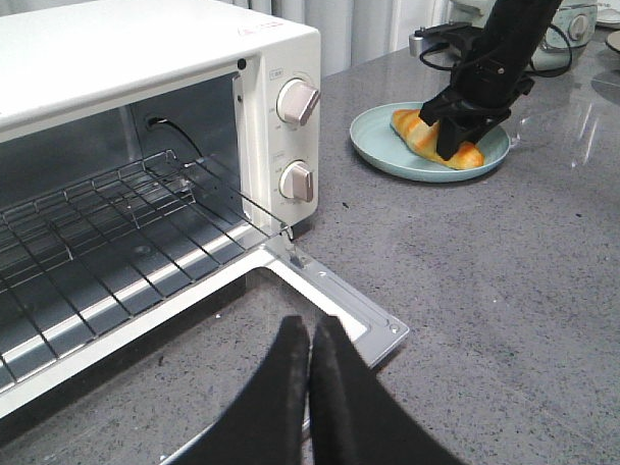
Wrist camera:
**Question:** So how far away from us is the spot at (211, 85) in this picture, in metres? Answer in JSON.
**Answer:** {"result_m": 0.397}

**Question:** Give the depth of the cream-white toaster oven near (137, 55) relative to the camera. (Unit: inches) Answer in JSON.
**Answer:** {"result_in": 12.7}

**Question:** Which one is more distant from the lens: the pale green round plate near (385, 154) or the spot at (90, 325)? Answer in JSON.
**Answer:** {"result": "pale green round plate near (385, 154)"}

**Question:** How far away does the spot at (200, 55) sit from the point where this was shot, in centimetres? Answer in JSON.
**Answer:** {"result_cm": 32.4}

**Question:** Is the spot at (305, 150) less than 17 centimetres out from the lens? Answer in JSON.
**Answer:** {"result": false}

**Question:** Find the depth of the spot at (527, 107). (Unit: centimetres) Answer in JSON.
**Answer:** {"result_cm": 73.5}

